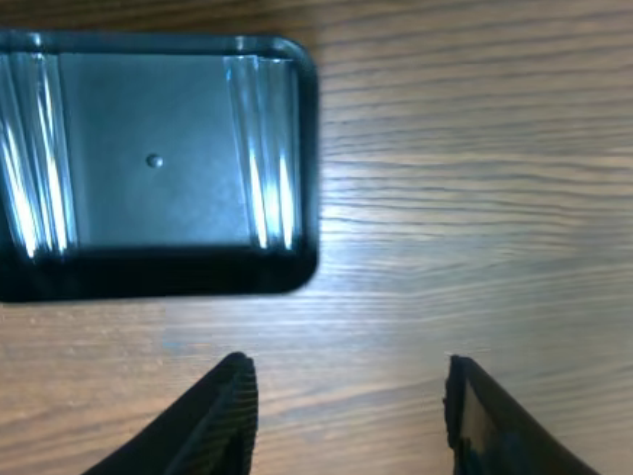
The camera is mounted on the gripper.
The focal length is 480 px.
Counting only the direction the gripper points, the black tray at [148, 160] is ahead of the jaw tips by 180 mm.
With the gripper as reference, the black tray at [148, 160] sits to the left.
